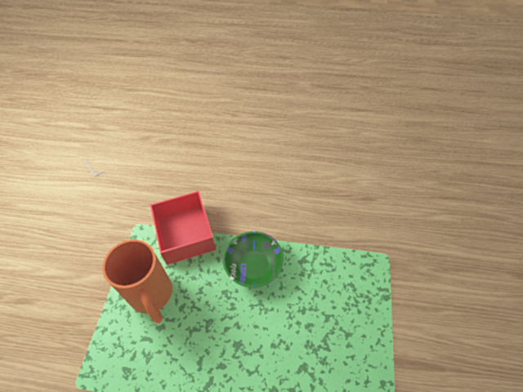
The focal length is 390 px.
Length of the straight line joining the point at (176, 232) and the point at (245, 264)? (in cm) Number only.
12.9
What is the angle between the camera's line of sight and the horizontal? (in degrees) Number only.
56
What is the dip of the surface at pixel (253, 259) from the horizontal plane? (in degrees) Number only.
0
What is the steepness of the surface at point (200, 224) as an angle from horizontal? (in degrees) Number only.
0
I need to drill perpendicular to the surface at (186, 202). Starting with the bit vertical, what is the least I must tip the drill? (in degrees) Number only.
90
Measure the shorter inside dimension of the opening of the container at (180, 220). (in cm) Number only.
7.6
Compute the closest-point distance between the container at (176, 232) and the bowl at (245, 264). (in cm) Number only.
2.0
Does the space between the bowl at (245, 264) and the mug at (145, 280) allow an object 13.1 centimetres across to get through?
no
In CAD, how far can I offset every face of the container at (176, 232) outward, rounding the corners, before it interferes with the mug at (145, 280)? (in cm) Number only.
1.2
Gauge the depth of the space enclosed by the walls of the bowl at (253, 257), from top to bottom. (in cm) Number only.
2.3
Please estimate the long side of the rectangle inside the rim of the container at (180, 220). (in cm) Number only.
8.6
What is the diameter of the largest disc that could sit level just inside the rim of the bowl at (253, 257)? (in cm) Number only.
8.5
